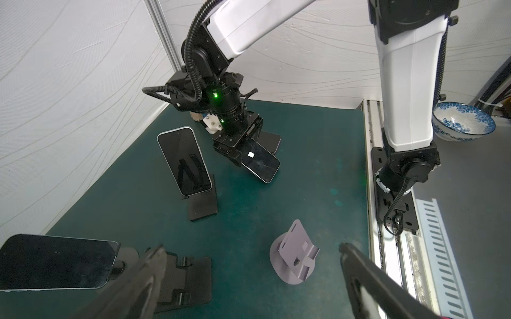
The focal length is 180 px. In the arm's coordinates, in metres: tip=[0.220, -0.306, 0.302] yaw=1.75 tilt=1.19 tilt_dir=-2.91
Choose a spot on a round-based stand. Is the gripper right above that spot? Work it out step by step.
Round-based stand: at (286, 275)
Where the gripper would land: (270, 302)
Offset right in the picture ≈ 0.032 m
Offset up in the picture ≈ 0.037 m
Picture right, in the arm's axes = (cos(yaw), sin(yaw)) = (cos(1.75), sin(1.75)) = (-0.178, 0.984)
Picture up, in the arm's axes = (-sin(yaw), cos(yaw)) = (-0.984, -0.178)
Move = offset right × picture right + offset up × picture up = 0.032 × (-0.178, 0.984) + 0.037 × (-0.984, -0.178) = (-0.042, 0.025) m
Goal = tip + move = (0.220, -0.306) + (-0.042, 0.025) = (0.178, -0.281) m
Distance to move = √((-0.042)² + 0.025²) = 0.049 m
Lined up (within 0.02 m)? 0.049 ≥ 0.02, so no
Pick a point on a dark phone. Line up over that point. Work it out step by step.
Dark phone: at (41, 261)
Where the gripper would land: (270, 302)
Offset right in the picture ≈ -0.350 m
Offset up in the picture ≈ 0.044 m
Picture right, in the arm's axes = (cos(yaw), sin(yaw)) = (cos(1.75), sin(1.75)) = (-0.178, 0.984)
Picture up, in the arm's axes = (-sin(yaw), cos(yaw)) = (-0.984, -0.178)
Move = offset right × picture right + offset up × picture up = -0.350 × (-0.178, 0.984) + 0.044 × (-0.984, -0.178) = (0.019, -0.352) m
Goal = tip + move = (0.220, -0.306) + (0.019, -0.352) = (0.239, -0.658) m
Distance to move = √(0.019² + (-0.352)²) = 0.353 m
Already lined up (within 0.02 m)? 0.353 ≥ 0.02, so no
